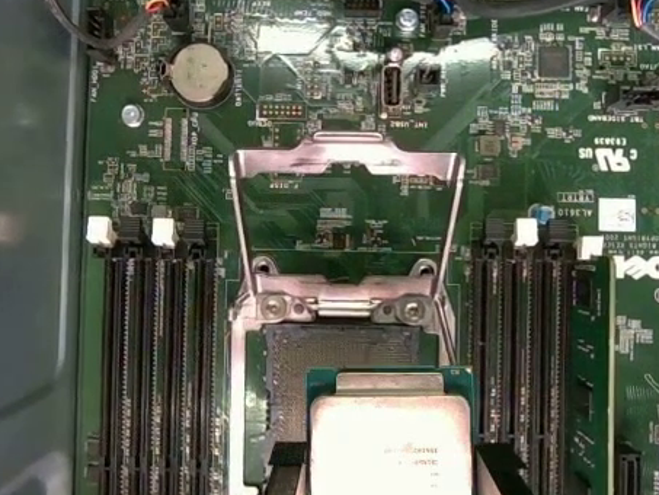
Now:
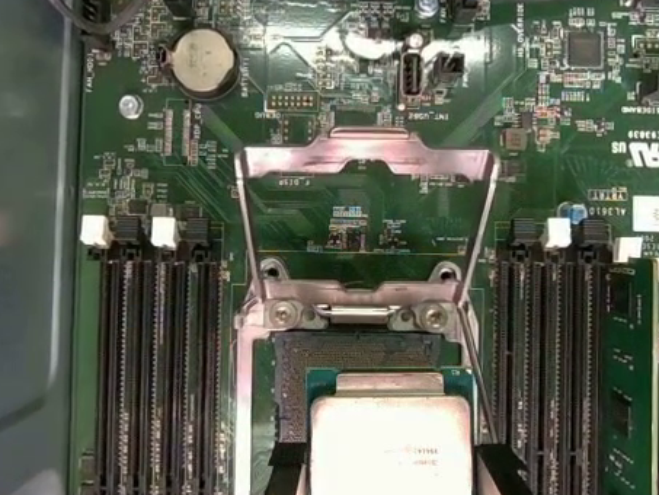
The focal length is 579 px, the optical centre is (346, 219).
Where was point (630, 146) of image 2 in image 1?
[596, 151]
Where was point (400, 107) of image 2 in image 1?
[383, 115]
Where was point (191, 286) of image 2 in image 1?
[188, 281]
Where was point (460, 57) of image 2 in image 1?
[437, 69]
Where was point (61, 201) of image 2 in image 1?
[68, 203]
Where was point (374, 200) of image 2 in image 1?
[358, 202]
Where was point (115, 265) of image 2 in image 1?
[118, 263]
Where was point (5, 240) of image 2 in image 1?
[16, 239]
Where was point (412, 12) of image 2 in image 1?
[394, 27]
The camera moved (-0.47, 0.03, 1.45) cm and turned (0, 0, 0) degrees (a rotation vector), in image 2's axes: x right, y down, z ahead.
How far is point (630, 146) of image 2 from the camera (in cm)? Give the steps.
In image 1: (596, 151)
Lens distortion: small
Without the rotation = (596, 151) rotated by (0, 0, 0) degrees = (596, 151)
Parallax in x = 596 - 630 = -34 px
Pixels from centre = 596 - 346 = 250 px
Depth = (focal length * move right - pixels from centre * move ahead) / parallax = (579 * (-0.47) - 250 * 1.45) / (-34) = (-272.13 - 362.5) / (-34) = -634.63 / (-34) = 18.7 cm
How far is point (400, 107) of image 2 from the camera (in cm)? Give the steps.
In image 1: (383, 115)
Lens distortion: small
Without the rotation = (383, 115) rotated by (0, 0, 0) degrees = (383, 115)
Parallax in x = 383 - 400 = -17 px
Pixels from centre = 383 - 346 = 37 px
Depth = (focal length * move right - pixels from centre * move ahead) / parallax = (579 * (-0.47) - 37 * 1.45) / (-17) = (-272.13 - 53.65) / (-17) = -325.78 / (-17) = 19.2 cm
